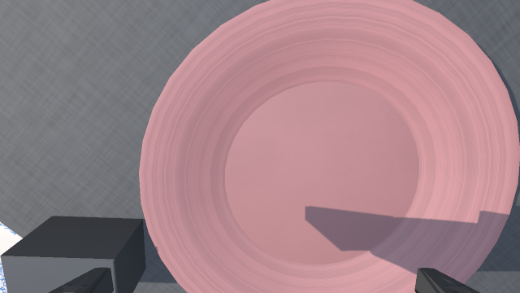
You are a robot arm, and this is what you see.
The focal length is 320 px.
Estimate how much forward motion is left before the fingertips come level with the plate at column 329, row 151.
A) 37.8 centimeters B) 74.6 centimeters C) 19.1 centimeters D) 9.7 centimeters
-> D) 9.7 centimeters
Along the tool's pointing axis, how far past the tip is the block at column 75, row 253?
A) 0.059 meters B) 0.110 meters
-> A) 0.059 meters
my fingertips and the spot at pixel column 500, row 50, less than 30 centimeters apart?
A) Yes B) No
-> A) Yes
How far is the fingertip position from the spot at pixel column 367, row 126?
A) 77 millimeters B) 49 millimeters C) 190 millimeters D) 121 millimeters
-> D) 121 millimeters
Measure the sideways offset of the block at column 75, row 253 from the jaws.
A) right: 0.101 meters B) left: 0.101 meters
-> B) left: 0.101 meters
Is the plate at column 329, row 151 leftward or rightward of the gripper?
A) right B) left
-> A) right
